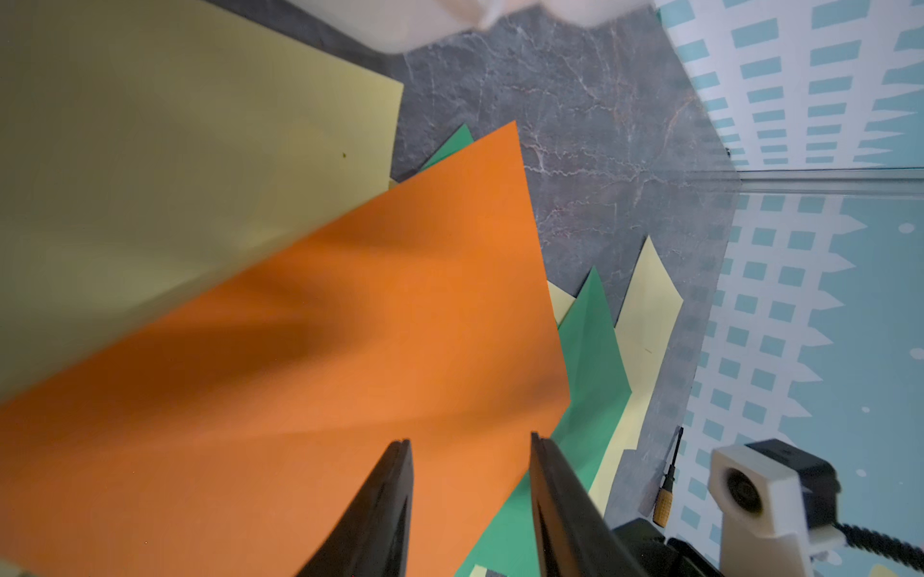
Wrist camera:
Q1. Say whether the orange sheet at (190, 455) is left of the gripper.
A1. yes

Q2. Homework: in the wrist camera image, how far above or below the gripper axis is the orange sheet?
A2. up: 0.3in

